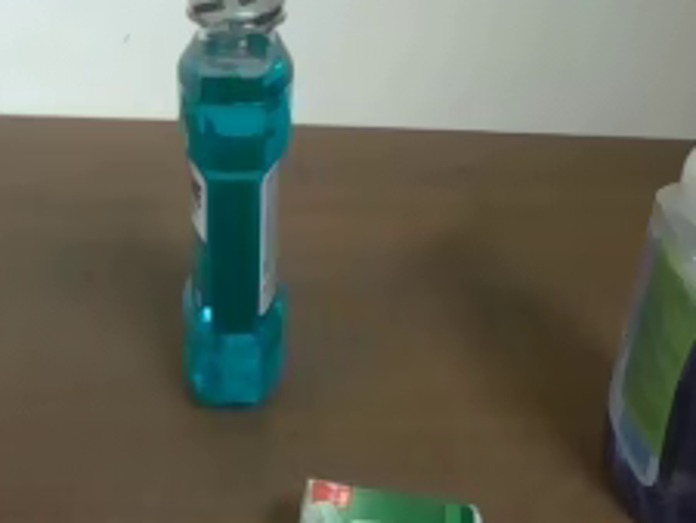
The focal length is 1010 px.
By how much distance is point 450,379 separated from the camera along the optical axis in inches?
16.22

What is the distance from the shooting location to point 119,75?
61.2cm

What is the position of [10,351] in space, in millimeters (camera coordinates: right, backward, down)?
(-137, -413, 36)

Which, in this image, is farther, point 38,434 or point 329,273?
point 329,273

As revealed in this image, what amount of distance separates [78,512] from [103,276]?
0.15 meters

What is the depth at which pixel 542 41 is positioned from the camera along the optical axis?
1.993 ft

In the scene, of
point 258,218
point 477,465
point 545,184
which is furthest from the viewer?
point 545,184

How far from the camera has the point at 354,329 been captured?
440 mm

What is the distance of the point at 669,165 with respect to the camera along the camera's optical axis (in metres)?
0.61

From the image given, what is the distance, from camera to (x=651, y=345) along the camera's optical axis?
0.33 metres

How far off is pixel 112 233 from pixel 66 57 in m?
0.16

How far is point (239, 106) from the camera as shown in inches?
12.71

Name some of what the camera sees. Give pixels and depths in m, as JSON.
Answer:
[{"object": "mouthwash", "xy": [227, 196], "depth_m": 0.339}]

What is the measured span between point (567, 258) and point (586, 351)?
3.20 inches

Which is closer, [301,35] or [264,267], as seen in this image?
[264,267]

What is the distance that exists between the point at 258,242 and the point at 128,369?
0.09 meters

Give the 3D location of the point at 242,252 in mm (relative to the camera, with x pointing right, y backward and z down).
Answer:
(-36, -353, -3)

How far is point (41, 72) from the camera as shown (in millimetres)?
609
